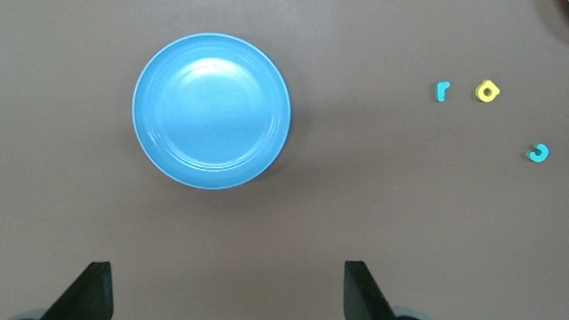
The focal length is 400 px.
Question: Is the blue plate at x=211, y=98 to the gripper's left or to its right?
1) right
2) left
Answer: 2

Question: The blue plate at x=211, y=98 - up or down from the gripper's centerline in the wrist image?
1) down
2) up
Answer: 2

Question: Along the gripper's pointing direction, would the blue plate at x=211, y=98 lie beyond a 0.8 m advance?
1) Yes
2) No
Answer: 2

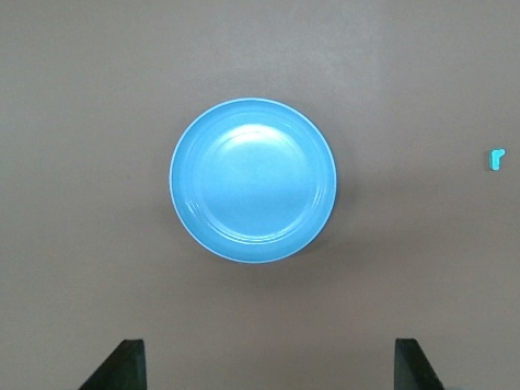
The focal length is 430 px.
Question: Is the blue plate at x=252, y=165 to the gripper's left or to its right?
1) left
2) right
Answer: 1

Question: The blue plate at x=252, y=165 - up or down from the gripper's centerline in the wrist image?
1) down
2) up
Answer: 2

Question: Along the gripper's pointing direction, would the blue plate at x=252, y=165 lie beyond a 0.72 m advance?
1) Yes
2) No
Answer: 2

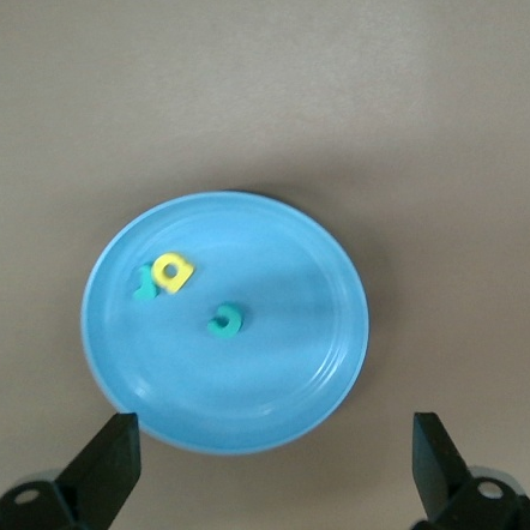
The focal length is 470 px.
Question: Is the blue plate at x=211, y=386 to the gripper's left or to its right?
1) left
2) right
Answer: 1

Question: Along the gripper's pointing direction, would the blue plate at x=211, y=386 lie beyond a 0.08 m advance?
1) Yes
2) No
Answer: 1

